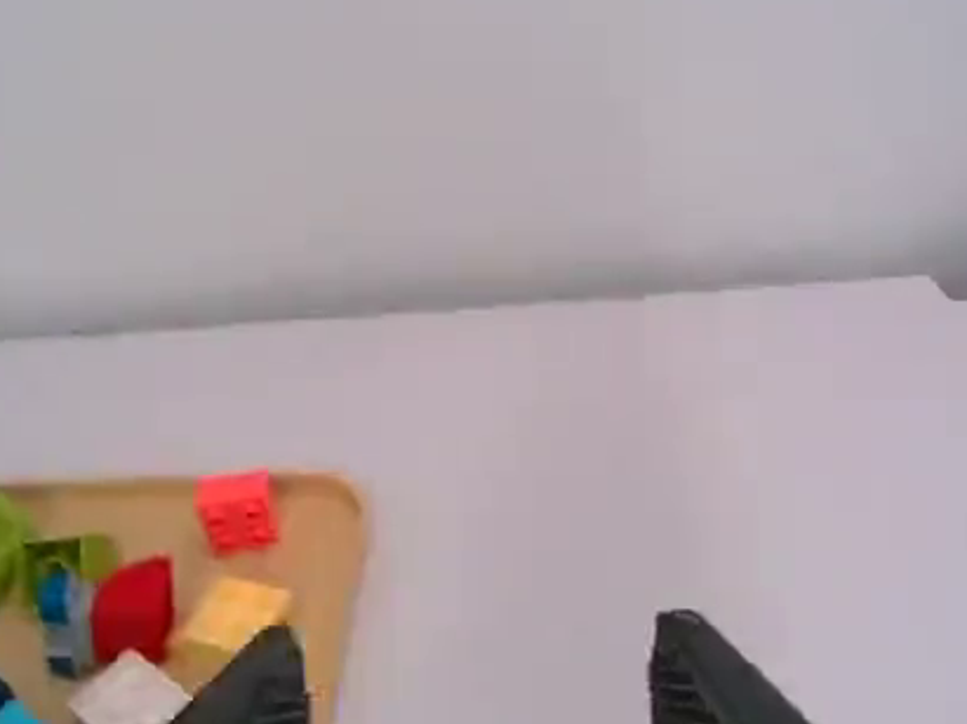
Question: How far do the fingertips need to slide left or right to match up with the tray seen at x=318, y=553? In cm, please.
Answer: left 7.4

Question: Suppose you drive the end effector forward by 10 centimeters. Would you still come up short of the tray? Reply YES or NO.
Answer: YES.

